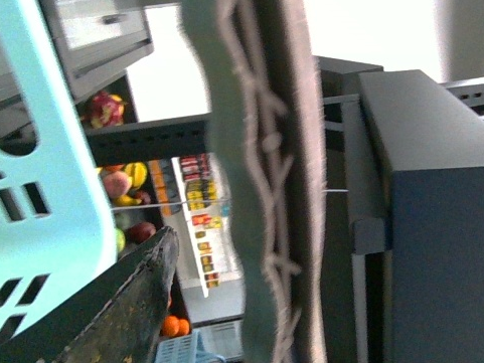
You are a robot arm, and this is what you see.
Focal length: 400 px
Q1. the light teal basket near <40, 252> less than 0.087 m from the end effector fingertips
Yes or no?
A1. No.

